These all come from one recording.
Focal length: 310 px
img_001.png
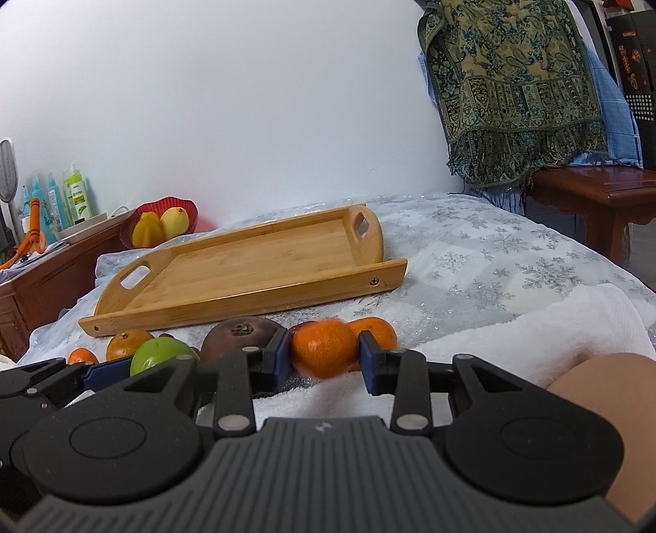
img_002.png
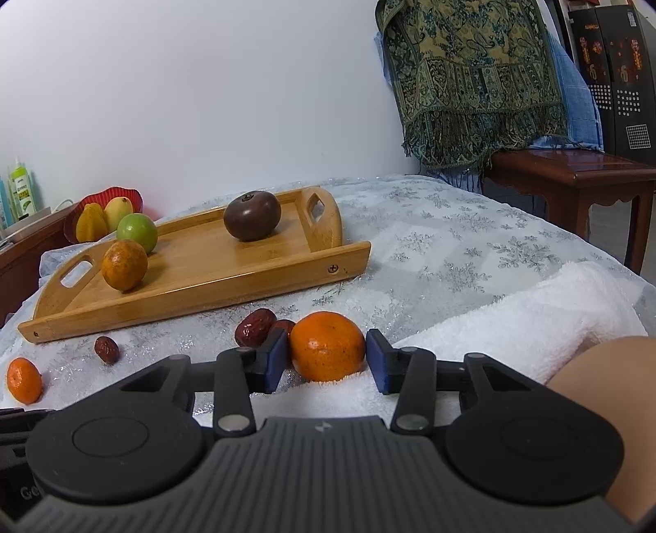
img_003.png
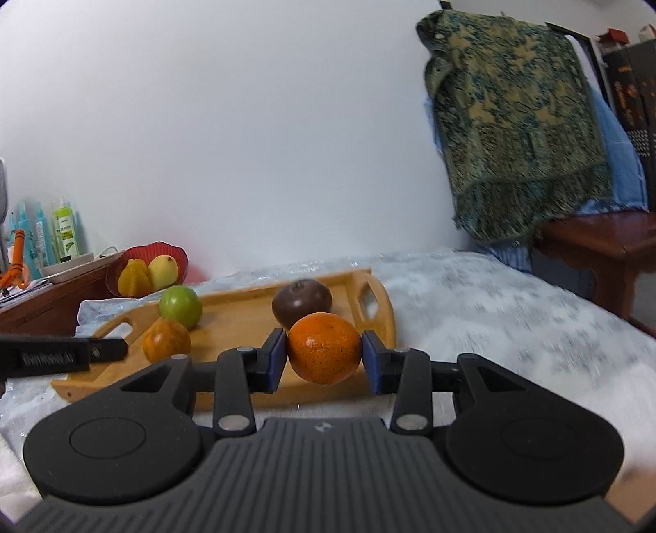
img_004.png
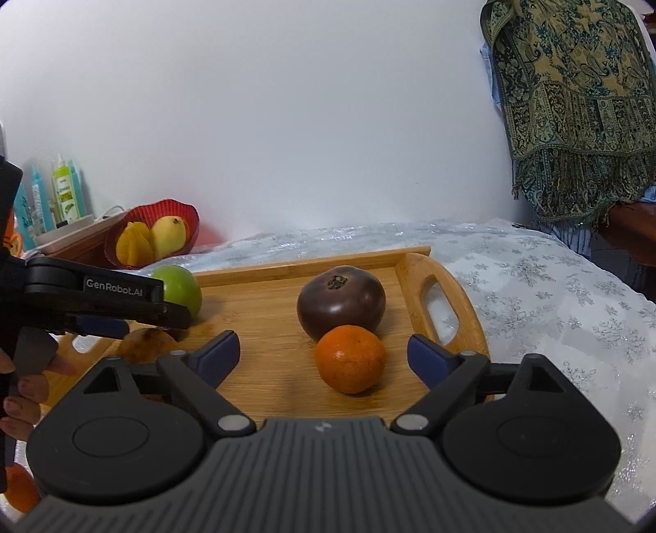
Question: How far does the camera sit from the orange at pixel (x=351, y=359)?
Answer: 16.4 centimetres.

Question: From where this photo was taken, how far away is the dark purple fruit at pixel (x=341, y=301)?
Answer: 20.7 centimetres.

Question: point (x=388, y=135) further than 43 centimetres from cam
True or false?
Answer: True.

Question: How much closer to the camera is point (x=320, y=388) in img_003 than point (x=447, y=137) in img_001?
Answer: 52.1 centimetres.

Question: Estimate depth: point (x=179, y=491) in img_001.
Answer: 3.5 centimetres.

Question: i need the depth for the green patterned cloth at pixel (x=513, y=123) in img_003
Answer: 62.7 centimetres.

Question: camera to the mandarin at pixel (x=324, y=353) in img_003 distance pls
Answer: 12.3 centimetres.

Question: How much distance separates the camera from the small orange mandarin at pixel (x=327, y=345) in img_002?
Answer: 12.2 centimetres.

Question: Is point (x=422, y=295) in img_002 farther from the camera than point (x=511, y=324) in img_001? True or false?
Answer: True.

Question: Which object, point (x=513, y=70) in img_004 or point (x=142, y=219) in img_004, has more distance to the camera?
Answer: Point (x=142, y=219) in img_004.

